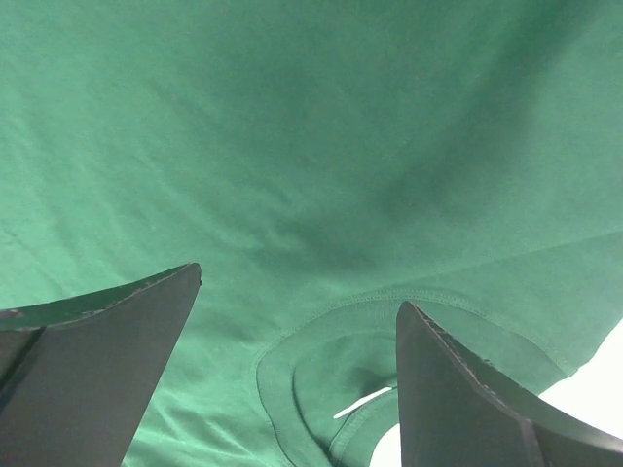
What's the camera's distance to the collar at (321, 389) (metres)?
About 0.250 metres
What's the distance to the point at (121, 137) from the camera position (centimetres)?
About 18.2 centimetres
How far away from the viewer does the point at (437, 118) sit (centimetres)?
About 16.4 centimetres
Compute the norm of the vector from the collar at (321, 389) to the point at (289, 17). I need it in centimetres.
About 21.3 centimetres
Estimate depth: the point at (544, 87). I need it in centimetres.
About 15.2 centimetres
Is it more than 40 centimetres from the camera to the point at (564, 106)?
No
